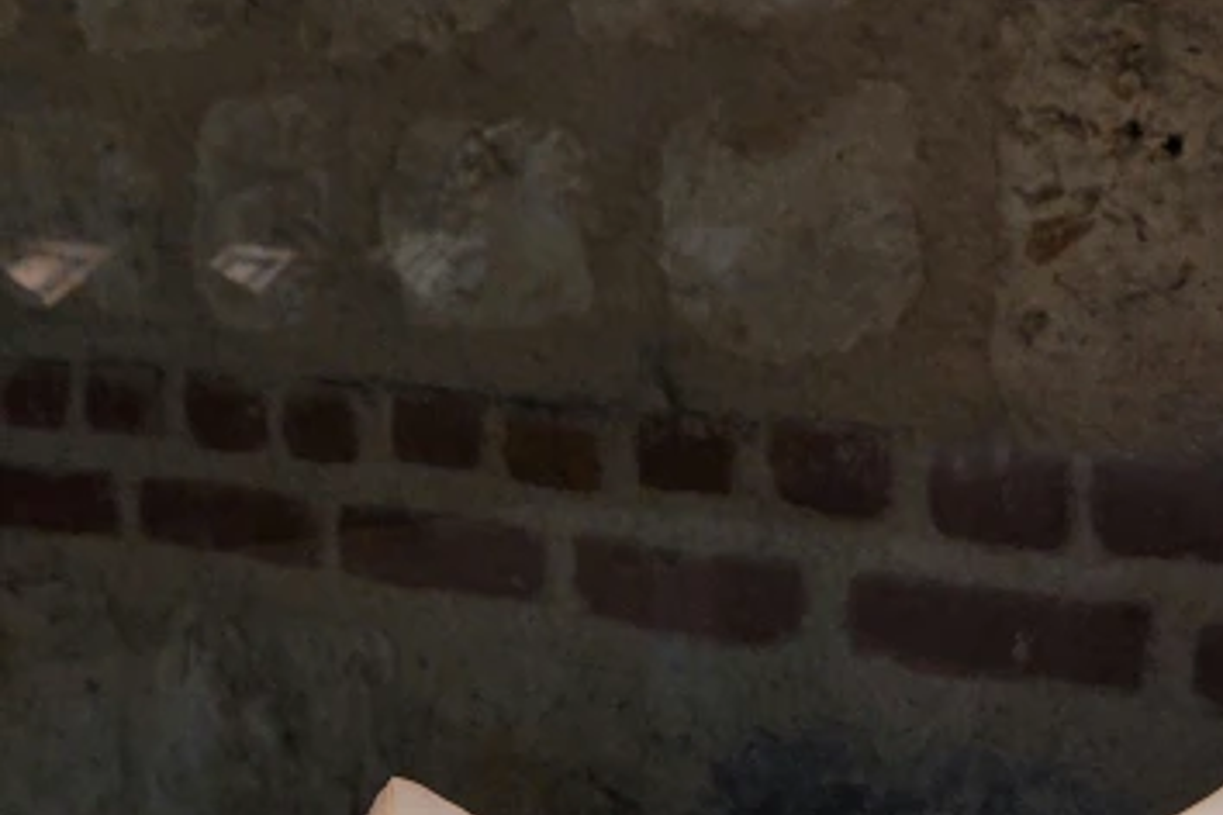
**Question:** Tell me how far into the scene the red brick located at (1000,633) sits, measured from the camera.
(a) 0.57 m (b) 1.12 m (c) 2.20 m
**Answer:** (c)

**Question:** Give the depth of the rough stone block located at (1110,195) relative to the camera.
(a) 4.31 m (b) 2.14 m (c) 0.52 m (d) 1.06 m
**Answer:** (b)

**Question:** How far is the surface at (326,215) from me, looking through this camera?
(a) 2.53 m (b) 1.48 m
**Answer:** (a)

**Question:** How far is the rough stone block located at (1110,195) away from the red brick located at (1000,633)?
(a) 0.35 m (b) 0.18 m
**Answer:** (a)

**Question:** Please verify whether the lens is less than 1.6 m from the surface at (191,112).
(a) Yes (b) No
**Answer:** (b)

